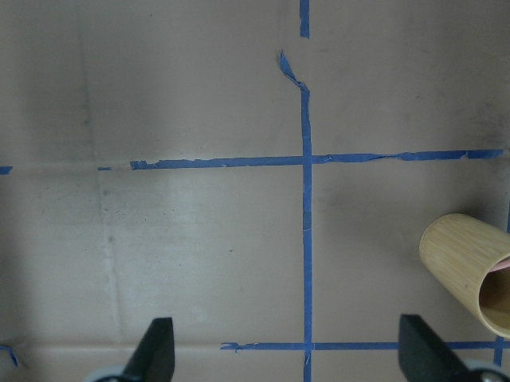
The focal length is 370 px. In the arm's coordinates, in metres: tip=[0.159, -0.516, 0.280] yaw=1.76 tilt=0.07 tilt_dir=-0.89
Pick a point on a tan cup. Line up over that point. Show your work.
Tan cup: pixel (470, 271)
Where the gripper would land: (282, 210)
Error right in the image ≈ 0.166 m
Error up in the image ≈ -0.037 m
Image right, in the arm's axes = (cos(yaw), sin(yaw)) = (cos(1.76), sin(1.76)) = (-0.188, 0.982)
Image up, in the arm's axes = (-sin(yaw), cos(yaw)) = (-0.982, -0.188)
Move = error right * image right + error up * image up = 0.166 * (-0.188, 0.982) + (-0.037) * (-0.982, -0.188) = (0.005, 0.170) m
Goal = tip + move = (0.159, -0.516) + (0.005, 0.170) = (0.164, -0.346) m
Length of the move = sqrt(0.005^2 + 0.170^2) = 0.170 m
Lined up before moving (within 0.02 m)? 0.170 >= 0.02, so no
